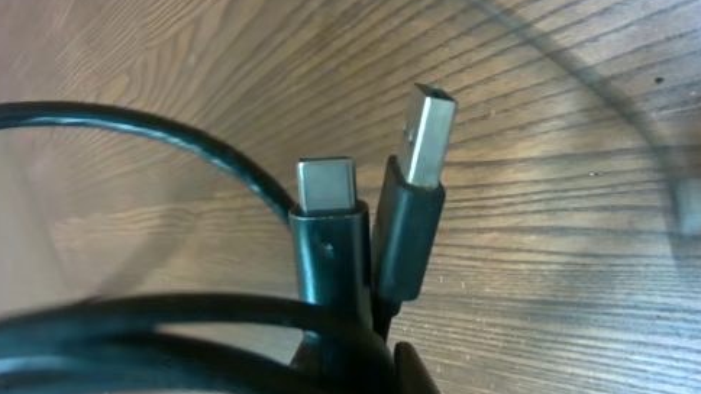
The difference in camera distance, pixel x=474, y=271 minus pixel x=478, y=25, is 3.7 cm.
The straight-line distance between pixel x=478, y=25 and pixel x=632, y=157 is 7.9 cm.
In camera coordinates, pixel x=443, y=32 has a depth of 20.2 cm.
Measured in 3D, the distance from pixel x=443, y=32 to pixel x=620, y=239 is 11.2 cm.
